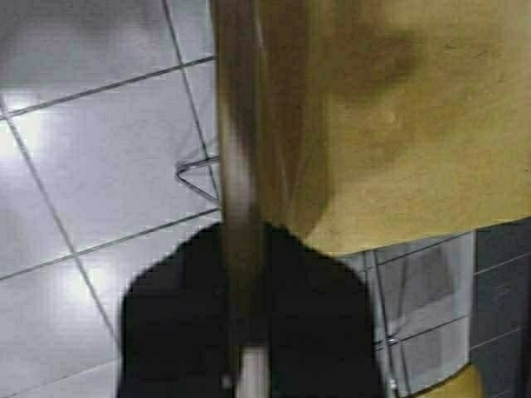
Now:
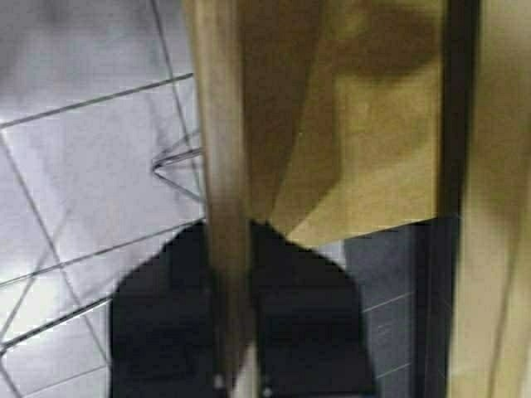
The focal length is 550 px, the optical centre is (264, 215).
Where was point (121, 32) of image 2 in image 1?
out of view
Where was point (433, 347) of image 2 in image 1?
out of view
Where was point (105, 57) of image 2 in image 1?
out of view
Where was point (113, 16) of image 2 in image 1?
out of view
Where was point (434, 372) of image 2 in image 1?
out of view
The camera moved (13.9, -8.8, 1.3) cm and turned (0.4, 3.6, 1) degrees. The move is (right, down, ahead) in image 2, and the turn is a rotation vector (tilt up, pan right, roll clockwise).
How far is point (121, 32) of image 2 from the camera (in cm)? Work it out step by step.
In image 1: out of view, so can't triangulate
Depth by eye: about 79.0 cm
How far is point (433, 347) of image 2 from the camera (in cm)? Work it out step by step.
In image 1: out of view, so can't triangulate
Depth by eye: about 114.2 cm
